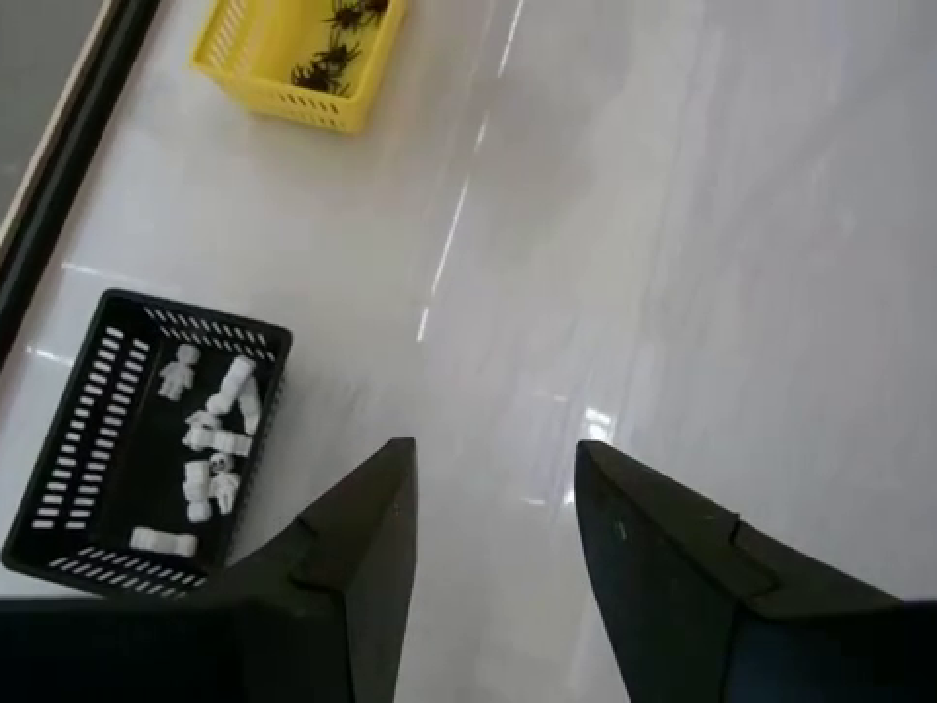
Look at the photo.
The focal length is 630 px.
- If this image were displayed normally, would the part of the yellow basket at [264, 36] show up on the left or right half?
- Left
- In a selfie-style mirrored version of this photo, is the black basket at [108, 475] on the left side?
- No
